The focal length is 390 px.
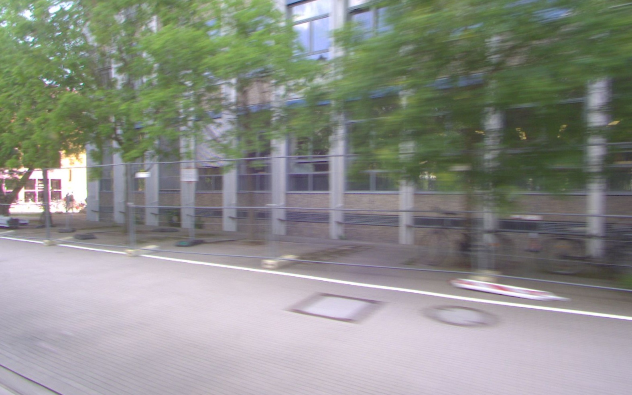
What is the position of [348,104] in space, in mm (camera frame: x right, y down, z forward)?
(552, -1535, 6763)

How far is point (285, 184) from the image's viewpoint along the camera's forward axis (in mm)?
16753

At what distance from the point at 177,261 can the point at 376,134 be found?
14.8 ft

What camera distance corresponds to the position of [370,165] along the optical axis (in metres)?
6.27

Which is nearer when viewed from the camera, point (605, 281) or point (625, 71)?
point (625, 71)

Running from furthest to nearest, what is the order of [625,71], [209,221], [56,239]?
[209,221]
[56,239]
[625,71]

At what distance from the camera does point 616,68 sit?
185 inches

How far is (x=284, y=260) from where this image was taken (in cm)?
727

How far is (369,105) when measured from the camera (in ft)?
19.5

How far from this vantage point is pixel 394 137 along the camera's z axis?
224 inches

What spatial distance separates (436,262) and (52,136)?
10207mm

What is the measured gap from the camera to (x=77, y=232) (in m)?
12.5

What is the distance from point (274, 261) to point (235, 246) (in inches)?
116

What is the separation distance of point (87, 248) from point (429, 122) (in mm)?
8456

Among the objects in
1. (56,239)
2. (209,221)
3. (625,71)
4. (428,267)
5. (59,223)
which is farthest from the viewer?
(209,221)

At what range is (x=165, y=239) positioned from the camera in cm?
1092

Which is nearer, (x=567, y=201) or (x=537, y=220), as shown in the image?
(x=567, y=201)

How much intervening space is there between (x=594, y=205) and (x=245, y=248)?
997 centimetres

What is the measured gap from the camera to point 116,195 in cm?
2149

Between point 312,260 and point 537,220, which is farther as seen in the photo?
point 537,220

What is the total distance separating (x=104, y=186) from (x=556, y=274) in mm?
23823

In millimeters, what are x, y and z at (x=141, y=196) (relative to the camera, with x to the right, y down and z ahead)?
(-9648, -43, 21333)

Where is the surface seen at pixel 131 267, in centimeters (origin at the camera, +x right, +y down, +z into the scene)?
(-344, 126, 719)
